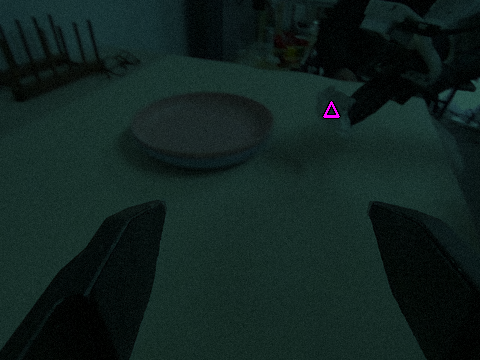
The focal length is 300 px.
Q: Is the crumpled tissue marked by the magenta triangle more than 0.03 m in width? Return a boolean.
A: True
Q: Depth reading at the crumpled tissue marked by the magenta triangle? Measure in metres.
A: I'd say 0.335 m.
